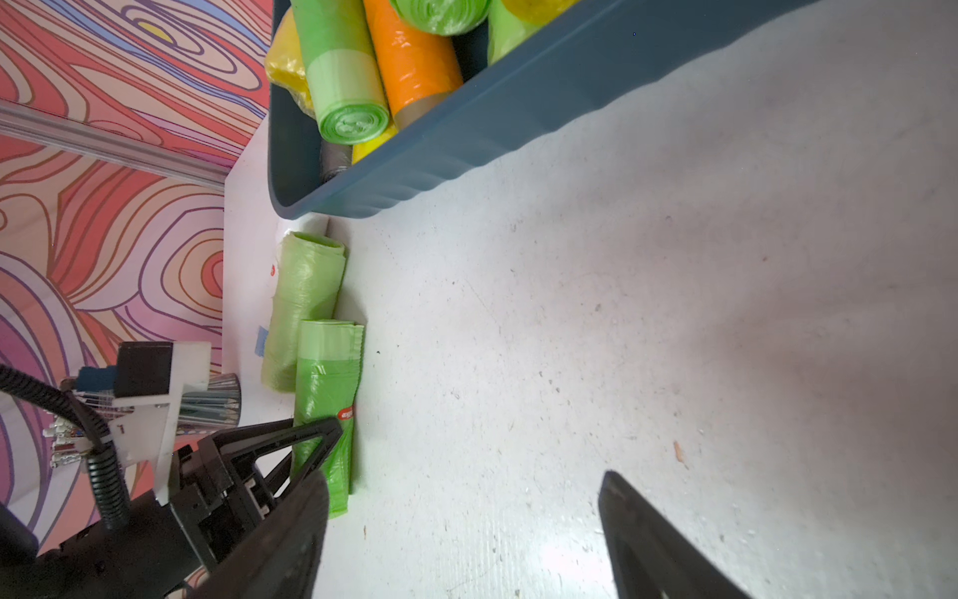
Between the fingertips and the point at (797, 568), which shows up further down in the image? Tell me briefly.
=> The point at (797, 568) is further down in the image.
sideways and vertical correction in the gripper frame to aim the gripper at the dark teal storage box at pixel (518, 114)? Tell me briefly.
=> It's 2.2 cm right and 9.0 cm up.
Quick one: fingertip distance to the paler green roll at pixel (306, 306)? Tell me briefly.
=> I'd put it at 24.0 cm.
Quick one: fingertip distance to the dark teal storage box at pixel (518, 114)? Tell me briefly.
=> I'd put it at 13.4 cm.
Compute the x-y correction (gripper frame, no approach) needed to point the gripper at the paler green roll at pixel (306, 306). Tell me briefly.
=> You'd move 13.6 cm left and 4.6 cm down.
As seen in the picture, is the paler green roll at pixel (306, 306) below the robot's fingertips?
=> No.
